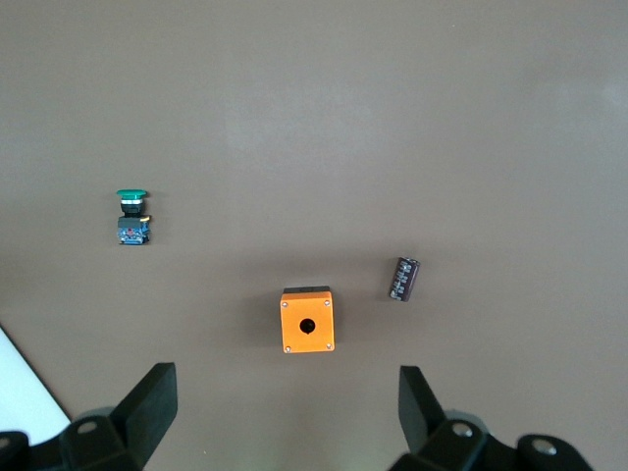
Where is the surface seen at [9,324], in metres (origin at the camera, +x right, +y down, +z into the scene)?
(-0.483, 0.137, 0.591)

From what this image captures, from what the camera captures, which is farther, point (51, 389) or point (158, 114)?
point (51, 389)

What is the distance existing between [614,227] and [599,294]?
0.353 ft

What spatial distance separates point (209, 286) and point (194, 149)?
0.674 feet

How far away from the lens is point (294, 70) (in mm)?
532

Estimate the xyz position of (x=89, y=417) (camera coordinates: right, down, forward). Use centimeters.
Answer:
(-6.7, 5.3, 11.1)

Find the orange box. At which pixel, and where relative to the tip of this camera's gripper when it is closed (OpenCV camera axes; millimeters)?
[308, 320], offset (0, 59, 377)

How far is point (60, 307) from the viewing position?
23.14 inches

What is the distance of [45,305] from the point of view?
0.587 meters

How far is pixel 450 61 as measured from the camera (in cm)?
53.1

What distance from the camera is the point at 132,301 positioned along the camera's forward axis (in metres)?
0.587

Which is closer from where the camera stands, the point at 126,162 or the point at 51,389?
the point at 126,162

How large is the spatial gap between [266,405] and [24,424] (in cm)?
38.1

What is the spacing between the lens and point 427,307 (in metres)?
0.592

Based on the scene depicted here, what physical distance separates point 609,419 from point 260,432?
22.78 inches

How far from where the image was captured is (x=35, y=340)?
59.6cm

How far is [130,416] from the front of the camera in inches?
4.46
